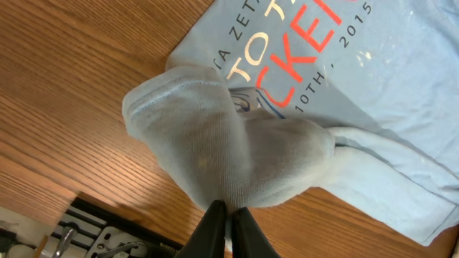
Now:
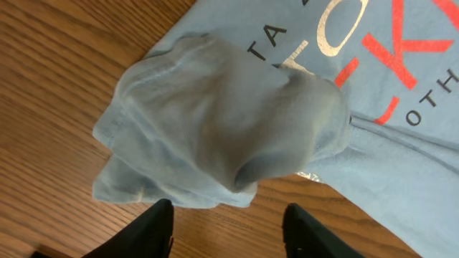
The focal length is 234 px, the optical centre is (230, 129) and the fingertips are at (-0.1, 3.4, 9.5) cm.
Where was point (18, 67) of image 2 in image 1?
[79, 75]
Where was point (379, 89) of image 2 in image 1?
[282, 83]
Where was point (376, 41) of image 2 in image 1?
[277, 57]
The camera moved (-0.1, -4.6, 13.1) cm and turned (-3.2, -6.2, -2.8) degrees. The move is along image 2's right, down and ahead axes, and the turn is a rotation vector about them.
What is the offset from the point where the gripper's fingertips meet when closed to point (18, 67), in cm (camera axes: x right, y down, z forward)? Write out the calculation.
In image 1: (79, 75)
Lens distortion: small
Without the rotation = (79, 75) rotated by (3.2, 6.2, 2.8) degrees = (114, 58)
Shift in x = 114 - 18 = 96 px
Pixels from centre = 114 - 230 = -116 px
Depth = (focal length · move right - pixels from centre · move ahead) / shift = (234 · (-0.1) - (-116) · 13.1) / 96 = (-23.4 - (-1519.6)) / 96 = 1496.2 / 96 = 15.6 cm
Right of the camera ≈ -14.3 cm
Down from the camera ≈ -4.2 cm
From the fingertips = (right, down, depth) - fingertips = (-14.3, -4.2, 15.6) - (-0.1, 3.4, 9.5) = (-14.2, -7.6, 6.1) cm
Would the fingertips close on that exact spot? no
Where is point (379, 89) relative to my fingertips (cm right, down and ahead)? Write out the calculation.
In image 1: (282, 83)
Lens distortion: small
Without the rotation = (282, 83) rotated by (3.2, 6.2, 2.8) degrees = (313, 71)
Shift in x = 313 - 379 = -66 px
Pixels from centre = 313 - 230 = 83 px
Depth = (focal length · move right - pixels from centre · move ahead) / shift = (234 · (-0.1) - 83 · 13.1) / (-66) = (-23.4 - 1087.3) / (-66) = -1110.7 / (-66) = 16.8 cm
Right of the camera ≈ 10.9 cm
Down from the camera ≈ -2.9 cm
From the fingertips = (right, down, depth) - fingertips = (10.9, -2.9, 16.8) - (-0.1, 3.4, 9.5) = (11.0, -6.3, 7.3) cm
Would the fingertips close on that exact spot? no
